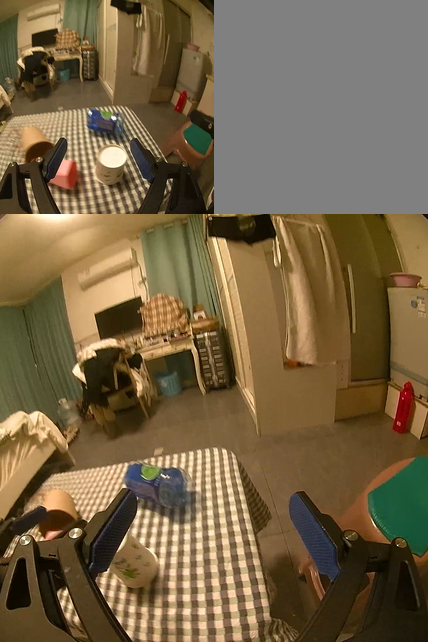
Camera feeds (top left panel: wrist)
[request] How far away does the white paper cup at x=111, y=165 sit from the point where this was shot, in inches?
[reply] 6.0 in
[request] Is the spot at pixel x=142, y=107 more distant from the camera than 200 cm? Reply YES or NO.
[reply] NO
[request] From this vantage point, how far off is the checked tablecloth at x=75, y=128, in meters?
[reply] 0.330 m
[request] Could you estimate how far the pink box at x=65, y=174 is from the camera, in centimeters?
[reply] 14.0 cm
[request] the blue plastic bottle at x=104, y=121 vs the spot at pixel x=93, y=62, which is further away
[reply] the spot at pixel x=93, y=62
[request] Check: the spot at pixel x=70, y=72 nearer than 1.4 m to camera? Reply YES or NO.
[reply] NO
